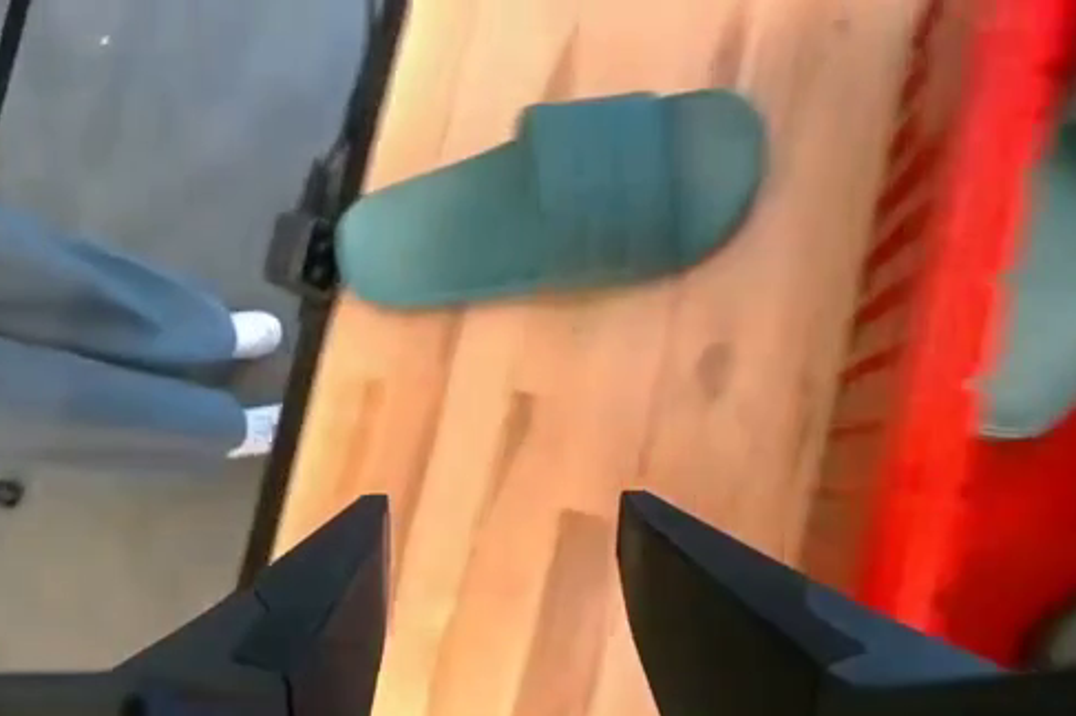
true width of the slide near (553, 186) (cm):
10
the slide near (553, 186) len (cm):
25
